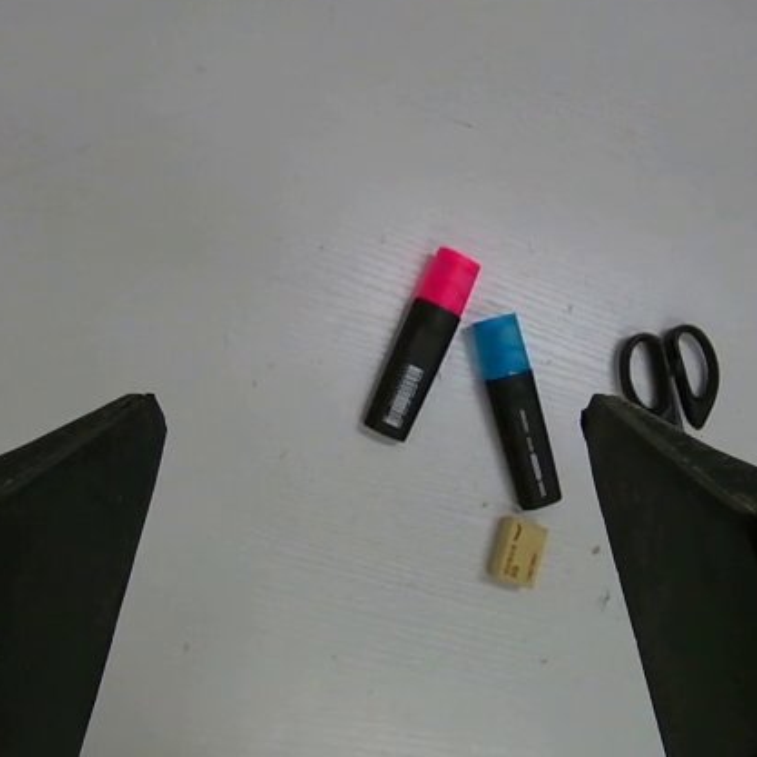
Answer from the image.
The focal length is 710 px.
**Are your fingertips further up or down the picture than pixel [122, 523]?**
Up

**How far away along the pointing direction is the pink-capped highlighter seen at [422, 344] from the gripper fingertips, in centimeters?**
Around 14.5 centimeters

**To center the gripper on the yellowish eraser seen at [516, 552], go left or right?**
Right

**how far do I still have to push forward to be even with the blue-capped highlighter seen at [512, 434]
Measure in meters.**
Around 0.113 meters

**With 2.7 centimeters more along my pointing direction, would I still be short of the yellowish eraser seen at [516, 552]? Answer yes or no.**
Yes

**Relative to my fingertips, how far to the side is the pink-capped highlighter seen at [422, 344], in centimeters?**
Right by 1.7 centimeters

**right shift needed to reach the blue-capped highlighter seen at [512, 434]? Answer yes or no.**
Yes

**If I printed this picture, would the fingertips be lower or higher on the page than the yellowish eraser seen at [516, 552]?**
Higher

